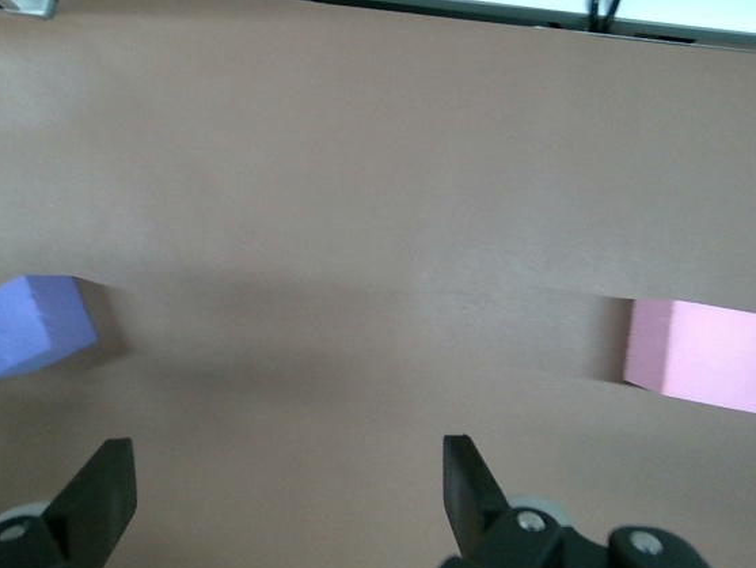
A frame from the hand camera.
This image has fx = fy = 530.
Input: Report the depth value at the purple block located at (30, 324).
(A) 0.373 m
(B) 1.579 m
(C) 0.767 m
Output: A
Input: What's the horizontal offset of the purple block located at (30, 324) from the tool tip in this view?
(A) right by 0.198 m
(B) left by 0.198 m
Output: B
Input: The pink block located at (691, 351), left of the hand or right of it?
(A) left
(B) right
Output: B
Input: if the hand moves 0.1 m straight ahead, does it still fall short of the pink block located at (691, 351)
(A) No
(B) Yes
Output: B
